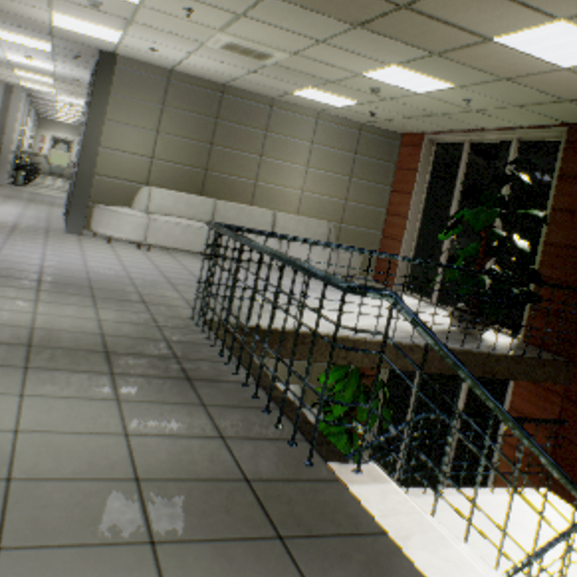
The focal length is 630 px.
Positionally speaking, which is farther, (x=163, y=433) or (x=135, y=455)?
(x=163, y=433)

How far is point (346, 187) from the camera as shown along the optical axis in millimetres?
13220

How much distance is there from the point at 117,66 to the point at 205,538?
10449 mm

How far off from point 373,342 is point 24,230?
6591 mm

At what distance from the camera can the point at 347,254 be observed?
12624 millimetres

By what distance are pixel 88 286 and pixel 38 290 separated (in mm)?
723

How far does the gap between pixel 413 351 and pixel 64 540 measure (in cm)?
539

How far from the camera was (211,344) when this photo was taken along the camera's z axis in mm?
5612

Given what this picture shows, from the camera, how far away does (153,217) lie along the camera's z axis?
1133 centimetres

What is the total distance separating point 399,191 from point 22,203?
925cm

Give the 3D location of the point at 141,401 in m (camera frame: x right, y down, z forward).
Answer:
(-0.84, 0.64, 3.93)

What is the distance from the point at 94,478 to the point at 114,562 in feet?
2.03

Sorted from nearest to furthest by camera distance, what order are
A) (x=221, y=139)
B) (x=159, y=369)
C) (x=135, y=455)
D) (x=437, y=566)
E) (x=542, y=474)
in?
(x=437, y=566)
(x=135, y=455)
(x=159, y=369)
(x=542, y=474)
(x=221, y=139)

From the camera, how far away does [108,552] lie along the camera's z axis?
7.83 ft

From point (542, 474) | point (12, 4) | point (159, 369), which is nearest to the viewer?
point (159, 369)

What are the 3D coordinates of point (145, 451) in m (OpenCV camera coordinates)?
(-0.67, 0.77, 3.26)

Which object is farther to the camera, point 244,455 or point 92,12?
point 92,12

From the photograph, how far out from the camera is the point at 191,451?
3348 mm

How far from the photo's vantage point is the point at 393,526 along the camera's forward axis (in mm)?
2901

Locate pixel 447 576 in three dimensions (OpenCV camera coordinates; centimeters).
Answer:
(64, 112, 257)

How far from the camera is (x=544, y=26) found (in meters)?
5.18

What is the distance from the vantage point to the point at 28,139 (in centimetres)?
3201

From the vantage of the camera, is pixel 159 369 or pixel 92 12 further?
pixel 92 12
